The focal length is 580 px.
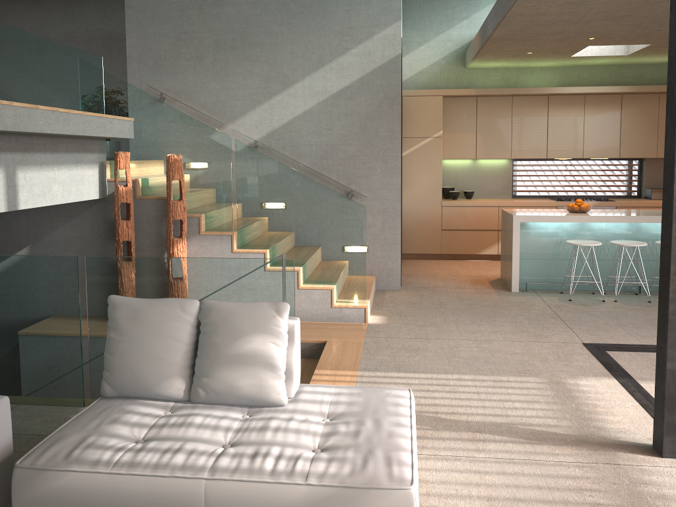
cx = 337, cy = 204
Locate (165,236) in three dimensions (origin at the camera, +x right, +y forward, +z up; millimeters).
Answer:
(-1692, 5720, -315)

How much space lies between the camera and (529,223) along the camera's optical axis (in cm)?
686

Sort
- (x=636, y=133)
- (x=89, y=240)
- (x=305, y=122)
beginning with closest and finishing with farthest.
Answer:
(x=89, y=240) → (x=305, y=122) → (x=636, y=133)

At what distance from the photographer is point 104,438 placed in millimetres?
2474

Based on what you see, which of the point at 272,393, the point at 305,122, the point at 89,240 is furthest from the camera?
the point at 305,122

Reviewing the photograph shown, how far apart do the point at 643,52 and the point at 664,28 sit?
1.62m

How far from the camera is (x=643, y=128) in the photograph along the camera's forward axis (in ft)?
28.3

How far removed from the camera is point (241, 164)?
5.66 m

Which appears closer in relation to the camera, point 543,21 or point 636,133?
point 543,21

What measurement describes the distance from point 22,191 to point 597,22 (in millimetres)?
5630

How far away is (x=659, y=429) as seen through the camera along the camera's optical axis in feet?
10.2

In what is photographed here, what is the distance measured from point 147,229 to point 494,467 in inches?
157

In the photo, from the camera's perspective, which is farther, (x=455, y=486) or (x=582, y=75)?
(x=582, y=75)

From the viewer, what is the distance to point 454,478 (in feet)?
9.45

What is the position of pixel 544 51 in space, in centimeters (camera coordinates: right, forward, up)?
(272, 768, 202)

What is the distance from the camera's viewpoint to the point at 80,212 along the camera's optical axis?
19.0ft

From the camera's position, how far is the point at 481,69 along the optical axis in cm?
918

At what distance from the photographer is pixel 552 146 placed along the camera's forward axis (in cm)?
878

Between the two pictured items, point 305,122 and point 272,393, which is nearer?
point 272,393

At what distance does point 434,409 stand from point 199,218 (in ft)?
9.90

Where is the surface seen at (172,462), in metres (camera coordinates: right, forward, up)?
(-0.64, 2.27, -1.01)

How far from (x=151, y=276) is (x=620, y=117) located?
296 inches

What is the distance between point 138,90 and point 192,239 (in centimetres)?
156
